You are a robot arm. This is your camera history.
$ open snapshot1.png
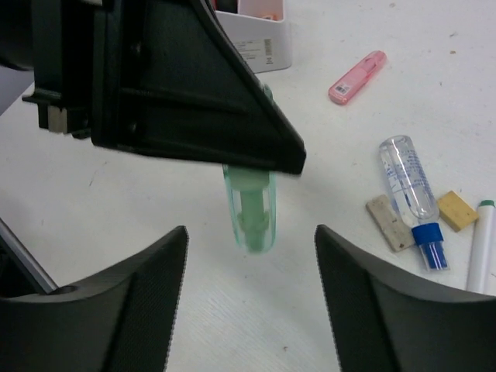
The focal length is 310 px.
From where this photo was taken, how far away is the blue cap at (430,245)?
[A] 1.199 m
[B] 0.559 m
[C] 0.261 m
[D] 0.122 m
C
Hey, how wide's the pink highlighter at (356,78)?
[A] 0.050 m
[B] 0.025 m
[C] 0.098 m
B
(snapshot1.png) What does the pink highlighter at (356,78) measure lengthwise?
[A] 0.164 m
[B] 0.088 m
B
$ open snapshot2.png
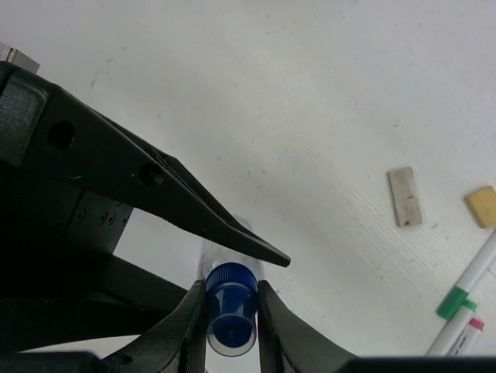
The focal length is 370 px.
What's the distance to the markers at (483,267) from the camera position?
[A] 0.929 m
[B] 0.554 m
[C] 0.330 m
C
